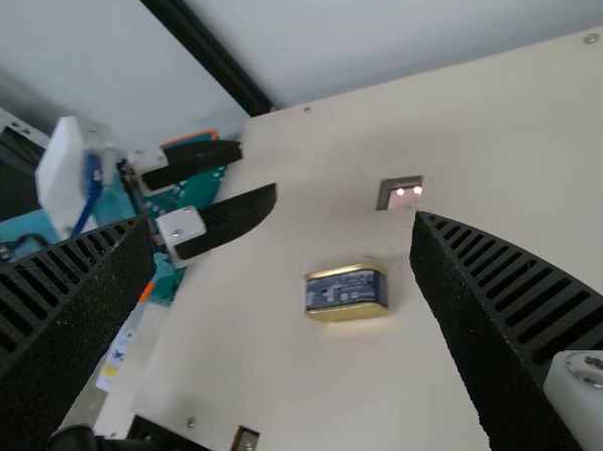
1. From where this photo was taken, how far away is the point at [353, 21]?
The camera is 62.2 cm from the point at [353, 21].
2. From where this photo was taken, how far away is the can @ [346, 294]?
The camera is 44.9 cm from the can @ [346, 294].
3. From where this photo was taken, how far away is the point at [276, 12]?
The camera is 64.2 cm from the point at [276, 12].
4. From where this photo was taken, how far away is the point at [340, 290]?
The camera is 45.6 cm from the point at [340, 290].
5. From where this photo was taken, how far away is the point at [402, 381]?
The camera is 42.0 cm from the point at [402, 381].
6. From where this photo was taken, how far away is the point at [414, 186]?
The camera is 52.9 cm from the point at [414, 186].
